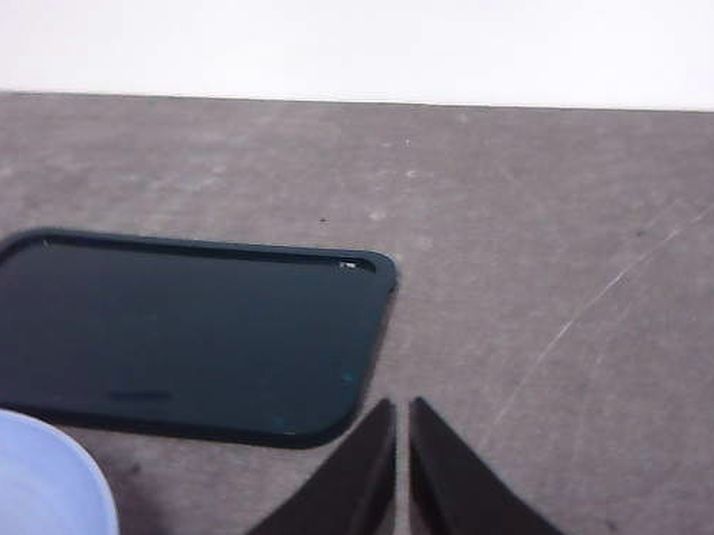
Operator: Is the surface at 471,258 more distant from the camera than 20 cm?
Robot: yes
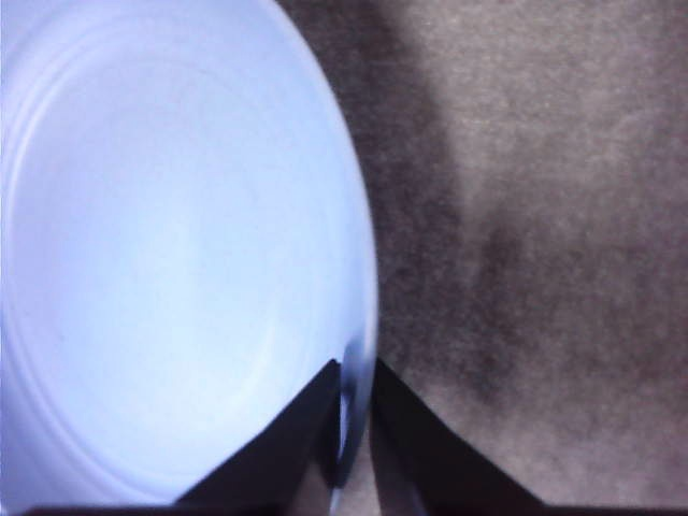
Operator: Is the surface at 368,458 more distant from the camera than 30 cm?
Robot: no
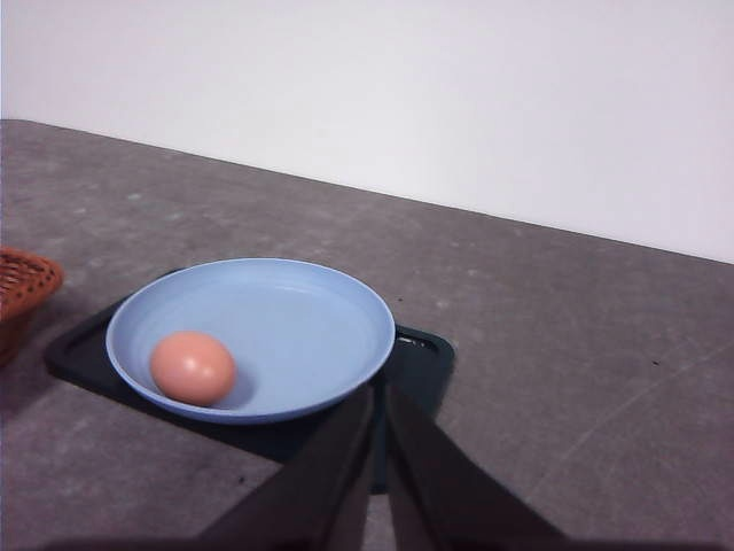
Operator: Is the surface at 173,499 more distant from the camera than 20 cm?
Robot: yes
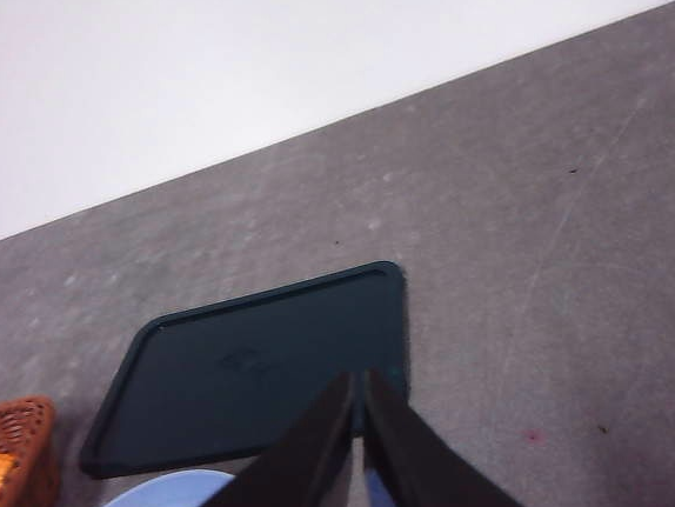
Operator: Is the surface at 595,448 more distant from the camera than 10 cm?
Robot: yes
